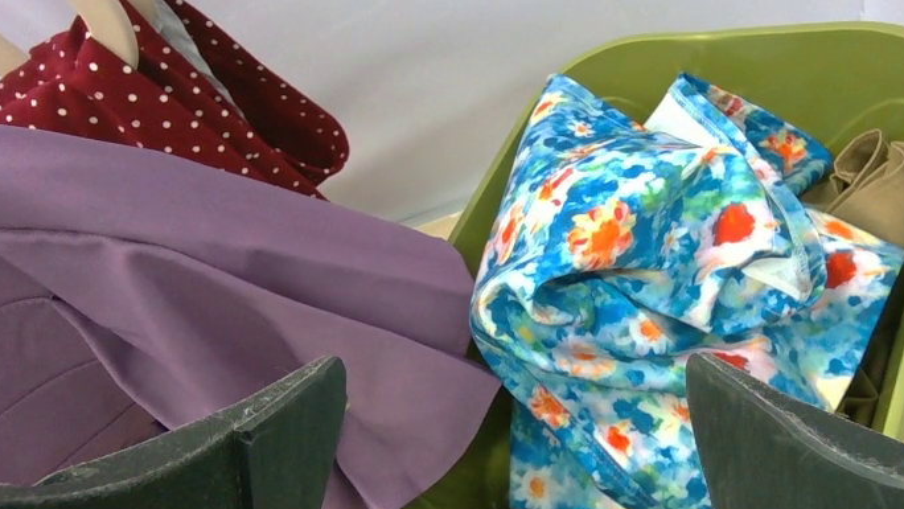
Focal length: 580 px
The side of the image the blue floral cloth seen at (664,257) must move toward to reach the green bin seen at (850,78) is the right.
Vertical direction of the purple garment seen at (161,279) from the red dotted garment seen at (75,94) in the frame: down
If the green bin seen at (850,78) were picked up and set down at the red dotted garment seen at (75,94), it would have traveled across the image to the left.
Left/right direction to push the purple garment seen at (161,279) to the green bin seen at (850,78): right.
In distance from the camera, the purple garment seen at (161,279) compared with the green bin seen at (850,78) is closer.
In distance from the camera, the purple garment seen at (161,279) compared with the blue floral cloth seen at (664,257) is closer.
